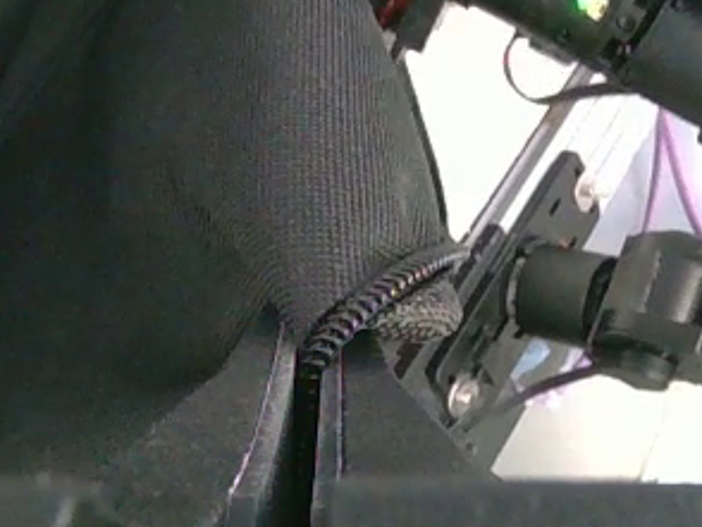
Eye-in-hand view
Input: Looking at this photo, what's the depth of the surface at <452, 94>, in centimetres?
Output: about 54.4 centimetres
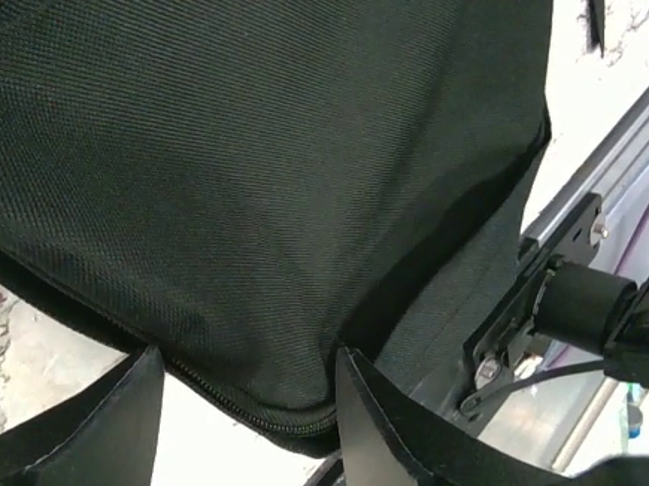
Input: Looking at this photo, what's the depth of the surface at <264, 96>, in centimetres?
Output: about 17.3 centimetres
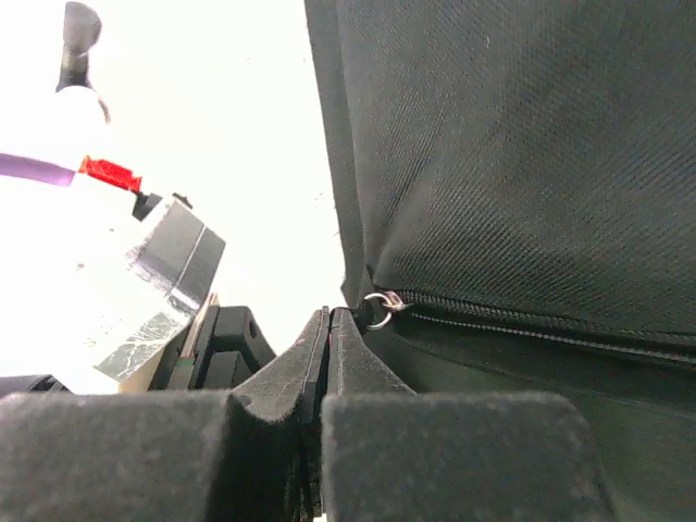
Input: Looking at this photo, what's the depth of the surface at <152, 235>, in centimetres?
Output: about 10.9 centimetres
